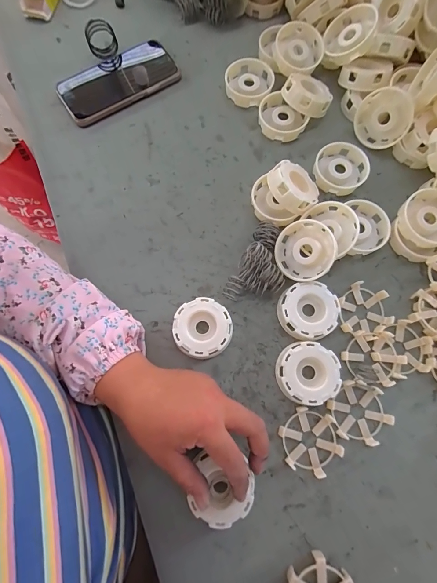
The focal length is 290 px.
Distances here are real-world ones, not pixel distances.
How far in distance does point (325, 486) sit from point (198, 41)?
0.615m

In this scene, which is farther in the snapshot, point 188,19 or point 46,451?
point 188,19

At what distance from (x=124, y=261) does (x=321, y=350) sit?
0.250 meters

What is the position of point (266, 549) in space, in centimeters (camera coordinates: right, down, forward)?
(4.6, 24.8, 28.2)

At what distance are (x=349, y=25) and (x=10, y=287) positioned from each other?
0.529m

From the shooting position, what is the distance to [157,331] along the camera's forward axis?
0.338 meters

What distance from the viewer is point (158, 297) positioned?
13.75 inches

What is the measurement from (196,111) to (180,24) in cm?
15.9

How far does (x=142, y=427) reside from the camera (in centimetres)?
24.9

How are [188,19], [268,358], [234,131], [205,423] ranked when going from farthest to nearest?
[188,19] > [234,131] > [268,358] > [205,423]

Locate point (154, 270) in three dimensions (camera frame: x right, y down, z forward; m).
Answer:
(-0.079, -0.025, 0.357)

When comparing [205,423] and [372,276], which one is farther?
[372,276]

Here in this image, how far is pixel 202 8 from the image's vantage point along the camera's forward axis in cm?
45.3

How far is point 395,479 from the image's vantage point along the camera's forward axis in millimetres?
300

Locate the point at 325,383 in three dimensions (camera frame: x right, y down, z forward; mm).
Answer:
(111, 96, 306)

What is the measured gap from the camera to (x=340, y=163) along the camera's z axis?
0.384 meters

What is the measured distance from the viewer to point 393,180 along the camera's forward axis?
15.28 inches

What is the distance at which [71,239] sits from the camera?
364 mm

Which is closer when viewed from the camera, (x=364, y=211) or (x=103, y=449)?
(x=103, y=449)

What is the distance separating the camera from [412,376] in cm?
32.8

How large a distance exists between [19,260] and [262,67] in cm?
41.0

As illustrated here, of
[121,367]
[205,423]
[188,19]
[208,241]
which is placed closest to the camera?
[205,423]

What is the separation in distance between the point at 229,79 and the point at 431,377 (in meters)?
0.468
